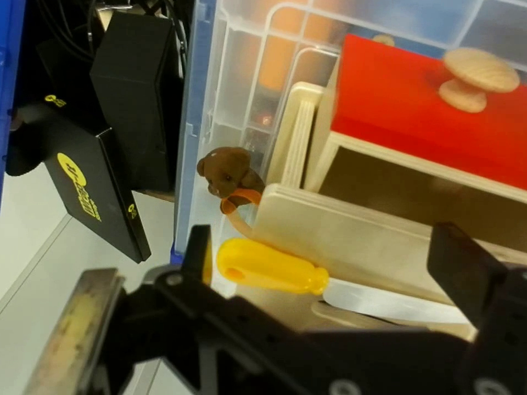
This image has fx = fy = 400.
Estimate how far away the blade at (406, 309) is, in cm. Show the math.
True span ≈ 7.2 cm
Edge pixels: (324, 290), (465, 323)
Span in the image = √((465 - 324)² + (323 - 290)²) = 145 px
Depth = focal length × true span / span in the image = 400 × 7.2 / 145 = 19.9 cm
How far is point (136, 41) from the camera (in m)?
0.363
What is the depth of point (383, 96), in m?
0.185
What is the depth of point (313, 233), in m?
0.187
